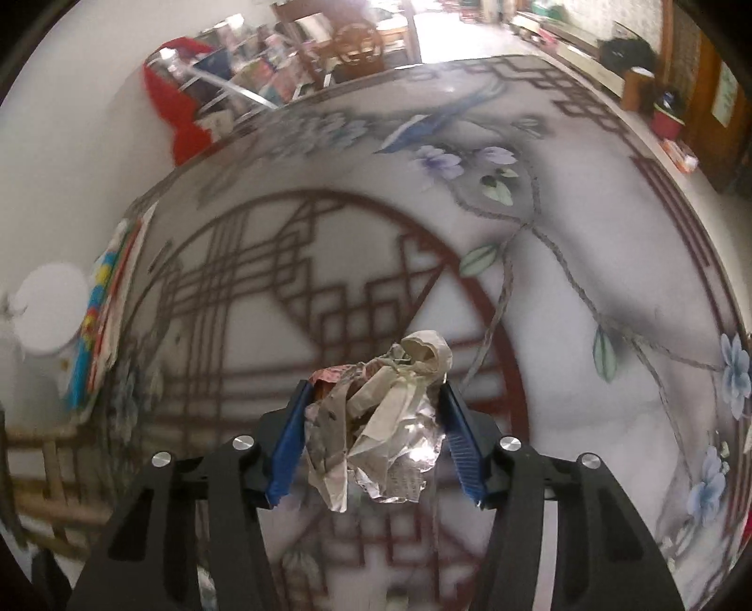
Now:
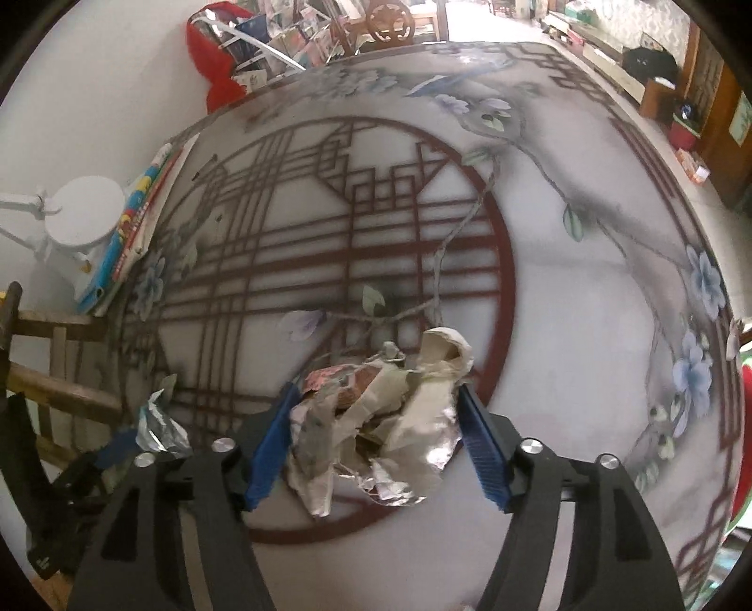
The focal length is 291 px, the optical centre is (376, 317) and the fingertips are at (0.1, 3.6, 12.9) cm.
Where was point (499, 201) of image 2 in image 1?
[512, 334]
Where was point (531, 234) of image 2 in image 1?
[553, 384]
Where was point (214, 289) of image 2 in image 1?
[186, 434]
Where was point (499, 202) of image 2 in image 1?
[512, 336]
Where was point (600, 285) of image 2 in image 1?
[629, 436]
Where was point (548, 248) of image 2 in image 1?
[574, 403]
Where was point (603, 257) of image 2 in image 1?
[636, 398]
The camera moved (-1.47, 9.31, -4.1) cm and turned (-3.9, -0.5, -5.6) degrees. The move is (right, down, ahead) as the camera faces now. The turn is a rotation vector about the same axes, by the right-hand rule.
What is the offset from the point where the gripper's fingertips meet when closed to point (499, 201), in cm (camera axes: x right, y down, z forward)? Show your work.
In image 1: (512, 334)
Lens distortion: too large to triangulate
Depth ~ 18.7 cm
Right of the camera ~ 9.0 cm
Down from the camera ~ -8.5 cm
From the fingertips = (right, down, depth) - fingertips = (9.0, -8.5, 18.7) - (0.1, 3.6, 12.9) = (8.9, -12.1, 5.8) cm
Would the fingertips close on that exact spot? no
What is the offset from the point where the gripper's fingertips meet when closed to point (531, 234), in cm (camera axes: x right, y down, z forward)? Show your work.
In image 1: (553, 384)
Lens distortion: too large to triangulate
Depth ~ 17.2 cm
Right of the camera ~ 10.6 cm
Down from the camera ~ -5.6 cm
From the fingertips = (right, down, depth) - fingertips = (10.6, -5.6, 17.2) - (0.1, 3.6, 12.9) = (10.5, -9.2, 4.3) cm
Would the fingertips close on that exact spot? no
